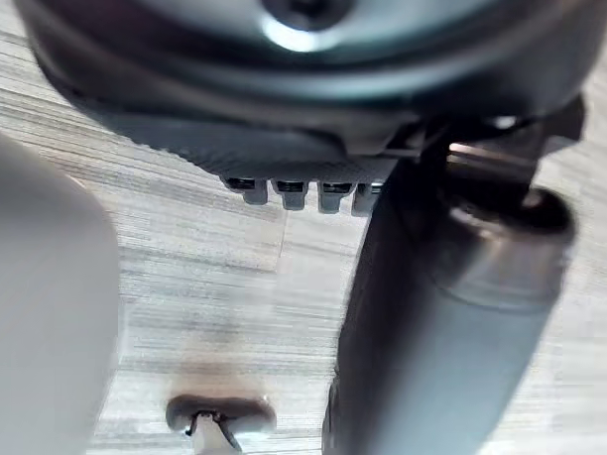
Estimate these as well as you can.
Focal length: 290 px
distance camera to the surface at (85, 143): 51 cm.
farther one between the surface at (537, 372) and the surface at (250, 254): The surface at (537, 372).
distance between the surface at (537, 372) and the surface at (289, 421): 65 cm.
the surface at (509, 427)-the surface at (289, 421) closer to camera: The surface at (289, 421).
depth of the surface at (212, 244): 55 cm.
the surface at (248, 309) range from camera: 56 cm.
